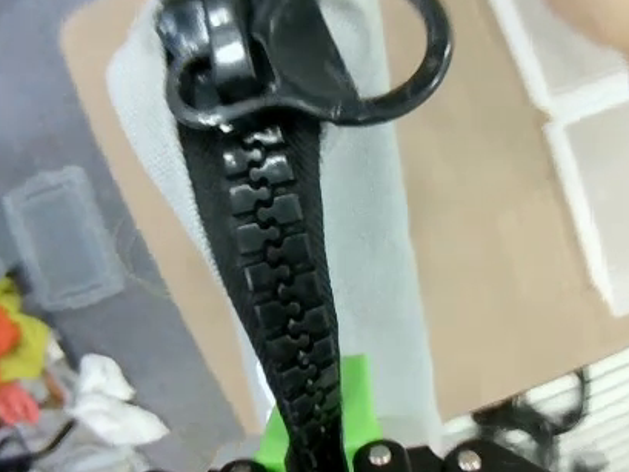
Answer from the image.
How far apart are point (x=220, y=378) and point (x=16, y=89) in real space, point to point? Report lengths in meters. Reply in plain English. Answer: Measured point to point, point (x=220, y=378) and point (x=16, y=89) are 1.244 m apart.
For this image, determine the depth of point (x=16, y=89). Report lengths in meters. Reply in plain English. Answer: The photo places point (x=16, y=89) at a depth of 1.423 m.
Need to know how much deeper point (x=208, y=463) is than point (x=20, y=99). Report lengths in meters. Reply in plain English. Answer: The distance from the camera to point (x=208, y=463) minus the distance to point (x=20, y=99) comes out to 0.264 m.
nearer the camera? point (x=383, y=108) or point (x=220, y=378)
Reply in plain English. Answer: Point (x=383, y=108) and point (x=220, y=378) differ in depth, and the closer of them is point (x=383, y=108).
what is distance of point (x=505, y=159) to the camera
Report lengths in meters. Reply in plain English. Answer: The estimated depth of point (x=505, y=159) from the camera is 0.549 m.
